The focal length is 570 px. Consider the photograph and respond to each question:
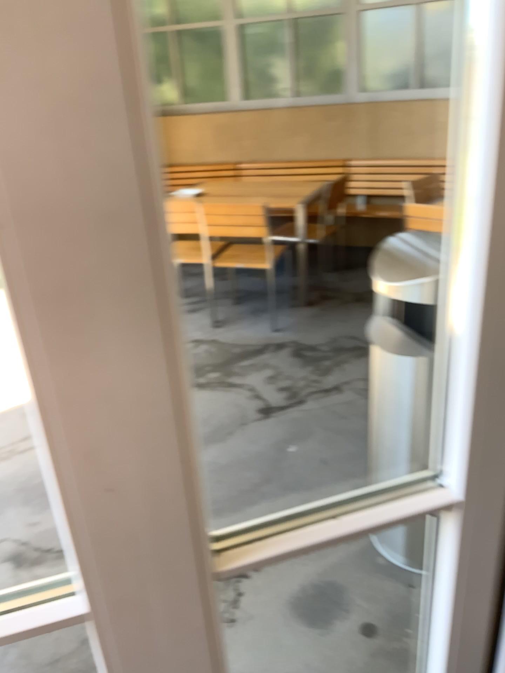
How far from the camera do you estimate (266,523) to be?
2.56 ft

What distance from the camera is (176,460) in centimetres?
63

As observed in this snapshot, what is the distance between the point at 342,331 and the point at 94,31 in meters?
3.32

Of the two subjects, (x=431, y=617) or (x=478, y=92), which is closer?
(x=478, y=92)

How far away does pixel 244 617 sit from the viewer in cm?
172

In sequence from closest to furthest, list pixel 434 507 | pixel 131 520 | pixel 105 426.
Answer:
1. pixel 105 426
2. pixel 131 520
3. pixel 434 507

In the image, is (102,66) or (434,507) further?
(434,507)

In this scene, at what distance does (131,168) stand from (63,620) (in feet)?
1.77

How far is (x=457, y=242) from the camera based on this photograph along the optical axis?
681 millimetres

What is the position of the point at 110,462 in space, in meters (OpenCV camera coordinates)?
(-0.15, 0.15, 0.62)

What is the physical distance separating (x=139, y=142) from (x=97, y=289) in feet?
0.47

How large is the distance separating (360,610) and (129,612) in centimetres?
126

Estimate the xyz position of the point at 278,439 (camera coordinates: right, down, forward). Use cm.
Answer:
(13, 51, 262)

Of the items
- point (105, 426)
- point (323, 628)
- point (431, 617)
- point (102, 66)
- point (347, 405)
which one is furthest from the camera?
point (347, 405)

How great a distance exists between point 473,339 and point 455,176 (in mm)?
215

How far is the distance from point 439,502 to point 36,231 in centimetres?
64

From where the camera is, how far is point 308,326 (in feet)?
12.3

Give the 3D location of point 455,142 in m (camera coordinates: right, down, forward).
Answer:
(0.23, -0.21, 0.64)

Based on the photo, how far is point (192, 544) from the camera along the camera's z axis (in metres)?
0.69

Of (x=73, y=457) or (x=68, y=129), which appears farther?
(x=73, y=457)

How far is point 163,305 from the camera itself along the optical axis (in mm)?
556

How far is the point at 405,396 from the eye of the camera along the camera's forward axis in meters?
2.28

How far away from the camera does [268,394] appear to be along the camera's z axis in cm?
302
